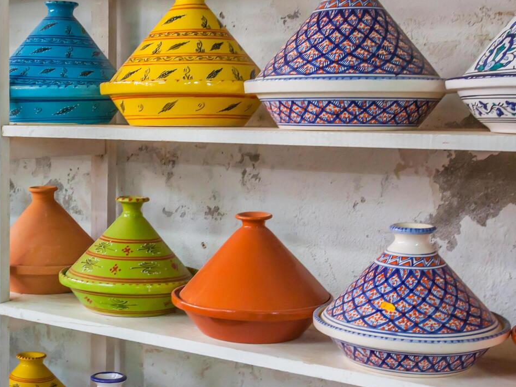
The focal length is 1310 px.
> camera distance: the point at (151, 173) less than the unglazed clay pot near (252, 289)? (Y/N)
N
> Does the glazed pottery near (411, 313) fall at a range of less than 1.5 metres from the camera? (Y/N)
N
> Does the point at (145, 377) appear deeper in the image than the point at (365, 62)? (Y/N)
Y
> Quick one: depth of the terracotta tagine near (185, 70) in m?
2.3
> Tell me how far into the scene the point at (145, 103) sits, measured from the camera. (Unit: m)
2.3
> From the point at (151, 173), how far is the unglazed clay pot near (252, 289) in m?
0.6
